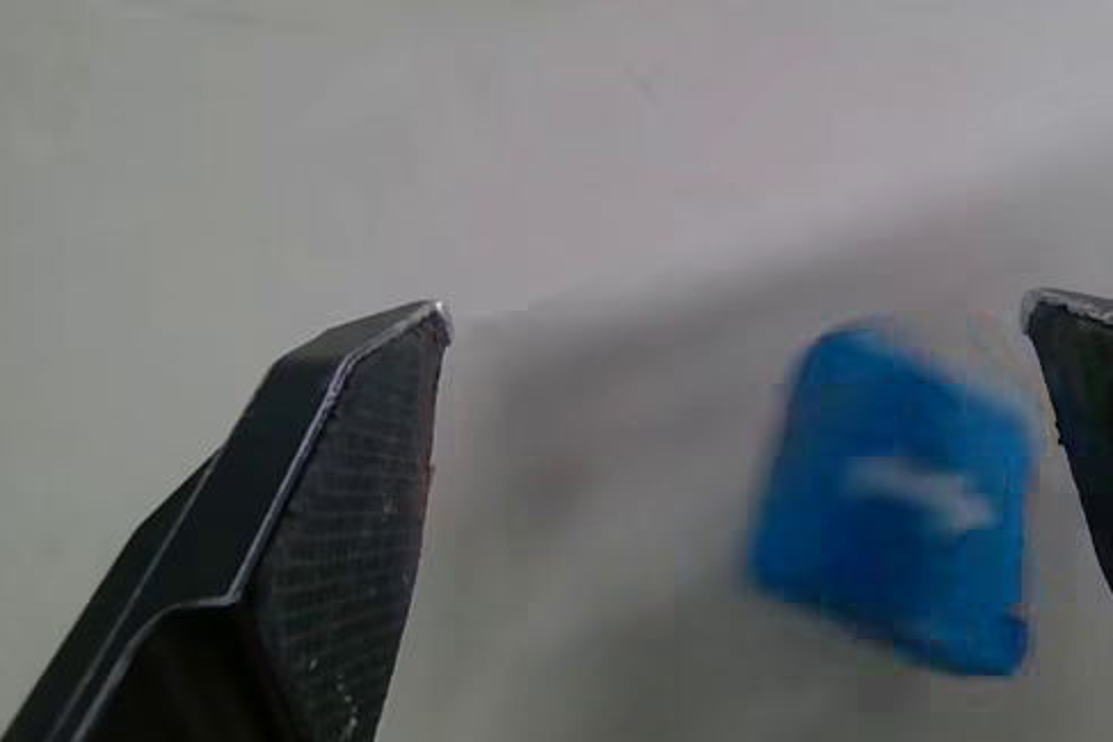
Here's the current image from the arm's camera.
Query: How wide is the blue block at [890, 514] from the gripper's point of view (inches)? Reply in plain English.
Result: The span of the blue block at [890, 514] from edge to edge is 1.1 in.
